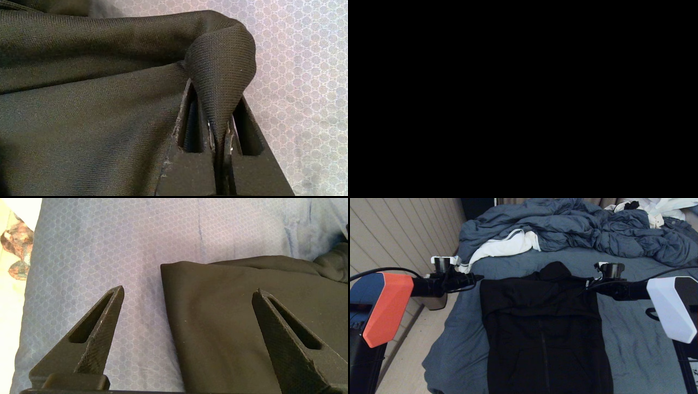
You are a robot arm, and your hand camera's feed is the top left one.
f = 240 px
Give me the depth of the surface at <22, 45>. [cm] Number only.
14.2

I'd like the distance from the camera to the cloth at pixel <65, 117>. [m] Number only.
0.153

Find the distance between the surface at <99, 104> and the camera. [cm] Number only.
15.4

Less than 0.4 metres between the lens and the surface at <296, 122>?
yes

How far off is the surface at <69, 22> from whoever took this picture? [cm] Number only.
14.6

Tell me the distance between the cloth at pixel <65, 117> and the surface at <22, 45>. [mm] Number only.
49

